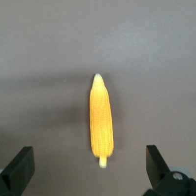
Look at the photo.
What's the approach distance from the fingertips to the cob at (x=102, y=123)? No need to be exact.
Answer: 22 cm.
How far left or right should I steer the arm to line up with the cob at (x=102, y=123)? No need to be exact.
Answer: Right by 1 cm.
